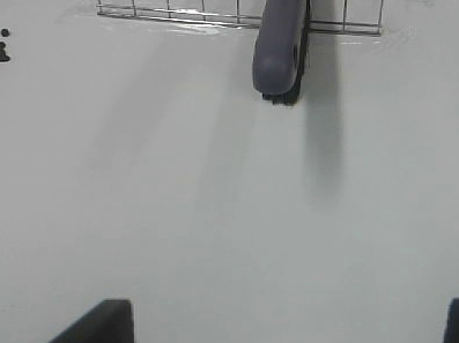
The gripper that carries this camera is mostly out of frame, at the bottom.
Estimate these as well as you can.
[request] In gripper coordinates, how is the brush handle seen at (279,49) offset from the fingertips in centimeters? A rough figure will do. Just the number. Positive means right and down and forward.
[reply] (0, -3, 27)
